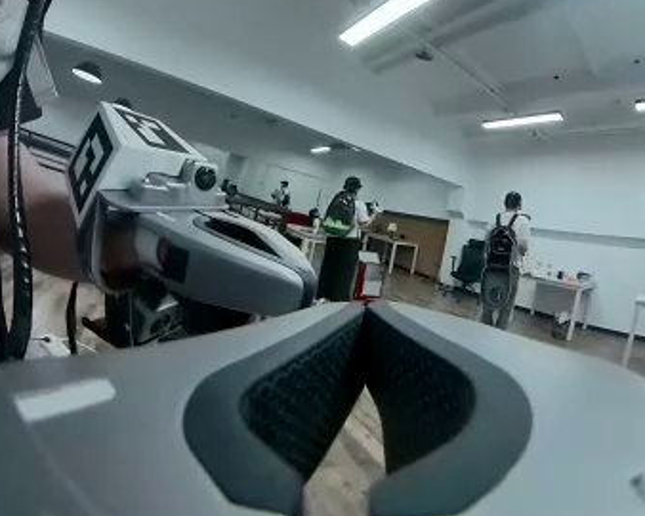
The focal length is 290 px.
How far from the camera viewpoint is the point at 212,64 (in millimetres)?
3112

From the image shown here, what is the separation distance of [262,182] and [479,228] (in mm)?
5172

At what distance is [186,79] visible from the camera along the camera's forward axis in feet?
9.927

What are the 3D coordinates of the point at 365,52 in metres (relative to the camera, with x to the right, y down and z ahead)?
(0.625, -3.358, 3.866)

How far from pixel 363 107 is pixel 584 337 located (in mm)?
5430

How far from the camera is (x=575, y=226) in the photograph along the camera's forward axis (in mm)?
4092

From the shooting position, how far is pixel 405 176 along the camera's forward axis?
286.50 inches

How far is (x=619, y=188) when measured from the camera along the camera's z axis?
10.769 ft

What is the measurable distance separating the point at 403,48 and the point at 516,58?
172.8 cm

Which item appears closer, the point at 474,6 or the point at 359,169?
the point at 474,6

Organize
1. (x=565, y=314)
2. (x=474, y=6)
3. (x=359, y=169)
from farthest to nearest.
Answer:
(x=359, y=169) → (x=565, y=314) → (x=474, y=6)

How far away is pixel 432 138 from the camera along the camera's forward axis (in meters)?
5.398

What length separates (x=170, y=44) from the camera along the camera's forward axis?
9.153ft

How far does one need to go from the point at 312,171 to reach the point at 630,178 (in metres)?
6.735

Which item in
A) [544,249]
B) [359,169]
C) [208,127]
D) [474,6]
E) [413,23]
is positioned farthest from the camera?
[359,169]

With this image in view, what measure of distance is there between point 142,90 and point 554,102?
26.585ft

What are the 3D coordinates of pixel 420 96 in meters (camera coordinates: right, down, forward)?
(1.956, -3.203, 4.881)

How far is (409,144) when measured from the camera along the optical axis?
5.121 metres

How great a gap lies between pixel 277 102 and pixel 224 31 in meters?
1.244

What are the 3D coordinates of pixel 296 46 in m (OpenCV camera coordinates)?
(-0.508, -3.081, 3.523)

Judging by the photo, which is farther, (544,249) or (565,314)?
(544,249)

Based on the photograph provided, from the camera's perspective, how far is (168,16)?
263.6 centimetres
